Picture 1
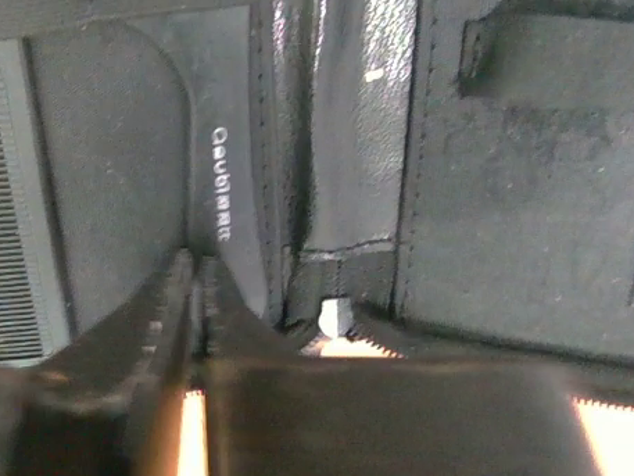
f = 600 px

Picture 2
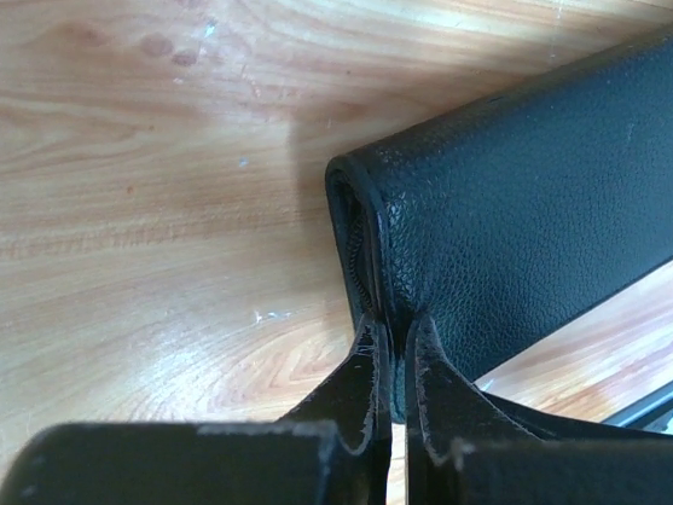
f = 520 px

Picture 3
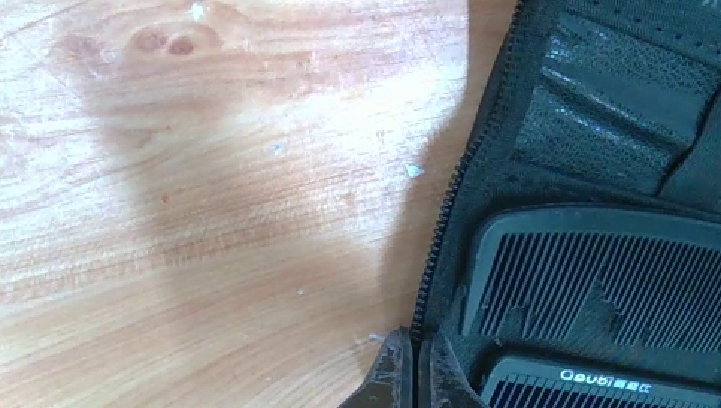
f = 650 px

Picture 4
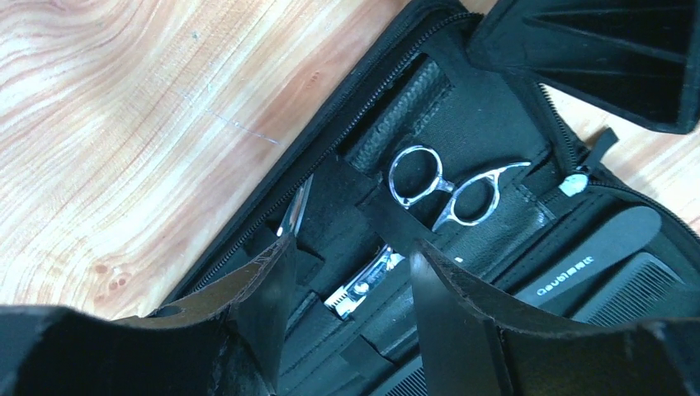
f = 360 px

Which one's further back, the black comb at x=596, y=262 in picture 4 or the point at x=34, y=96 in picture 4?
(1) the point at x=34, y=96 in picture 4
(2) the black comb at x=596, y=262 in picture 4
2
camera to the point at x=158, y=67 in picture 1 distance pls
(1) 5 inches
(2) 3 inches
1
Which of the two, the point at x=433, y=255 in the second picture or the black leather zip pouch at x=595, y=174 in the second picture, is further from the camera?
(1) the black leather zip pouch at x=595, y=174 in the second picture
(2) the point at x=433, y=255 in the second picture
1
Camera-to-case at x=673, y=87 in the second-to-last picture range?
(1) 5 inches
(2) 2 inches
1
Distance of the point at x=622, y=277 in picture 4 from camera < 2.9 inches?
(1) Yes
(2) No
2
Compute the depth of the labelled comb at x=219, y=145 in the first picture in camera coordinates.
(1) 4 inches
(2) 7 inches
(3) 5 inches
3
